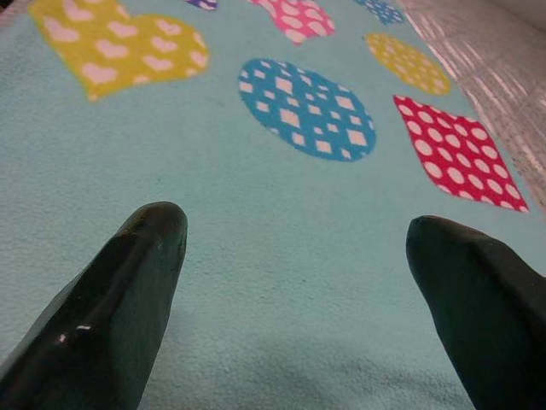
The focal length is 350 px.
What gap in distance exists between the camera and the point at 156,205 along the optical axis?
9.5cm

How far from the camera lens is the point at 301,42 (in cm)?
37.3

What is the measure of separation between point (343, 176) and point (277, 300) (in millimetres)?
121

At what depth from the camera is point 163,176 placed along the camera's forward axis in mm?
187

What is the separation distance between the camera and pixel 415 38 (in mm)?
556

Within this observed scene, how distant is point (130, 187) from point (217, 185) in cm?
4.7

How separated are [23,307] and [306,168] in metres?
0.174

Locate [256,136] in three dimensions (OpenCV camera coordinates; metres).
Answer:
(-0.015, -0.047, 0.242)

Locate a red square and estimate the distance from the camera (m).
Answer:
(461,149), 0.370 m

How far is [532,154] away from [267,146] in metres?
0.415

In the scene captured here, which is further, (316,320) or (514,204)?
(514,204)

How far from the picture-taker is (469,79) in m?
0.559

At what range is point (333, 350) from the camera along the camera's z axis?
16.3cm

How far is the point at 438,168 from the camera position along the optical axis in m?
0.324

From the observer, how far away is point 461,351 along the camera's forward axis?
0.076 meters

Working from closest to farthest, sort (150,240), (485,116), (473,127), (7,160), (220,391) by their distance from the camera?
1. (150,240)
2. (220,391)
3. (7,160)
4. (473,127)
5. (485,116)

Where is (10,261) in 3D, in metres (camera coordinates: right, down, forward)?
(-0.099, 0.022, 0.129)

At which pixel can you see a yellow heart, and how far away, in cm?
[119, 43], 24.2 cm

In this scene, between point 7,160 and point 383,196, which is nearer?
point 7,160
